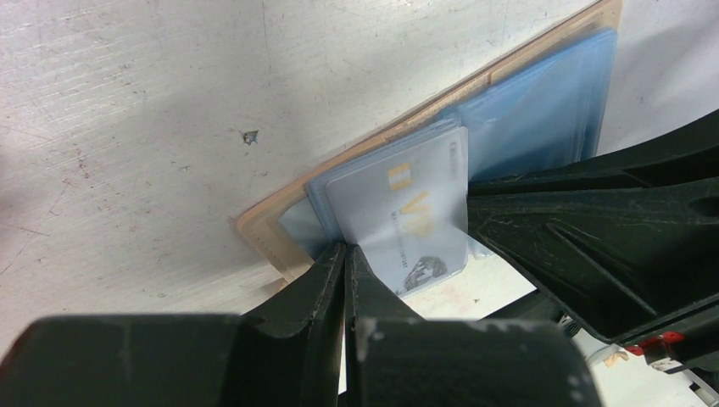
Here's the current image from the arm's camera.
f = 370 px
<question>How far is the point at [705, 272] from me, looking through this camera? Report lengths in meters.</question>
<answer>around 0.125 m</answer>
<question>How far is the point at [162, 253] from me, looking through this camera? Report lengths in meters.</question>
<answer>around 0.119 m</answer>
<question>How far is the point at [119, 30] from me, looking through this camera? Report lengths in meters.</question>
<answer>around 0.077 m</answer>
<question>How far is the point at [358, 79] from me, looking through this camera? Report lengths in meters.</question>
<answer>around 0.110 m</answer>
<question>How far is the point at [472, 228] from me, looking through this camera? Report lengths in meters.</question>
<answer>around 0.154 m</answer>
<question>How far is the point at [554, 28] from me, looking through this camera? Report lengths in meters.</question>
<answer>around 0.129 m</answer>
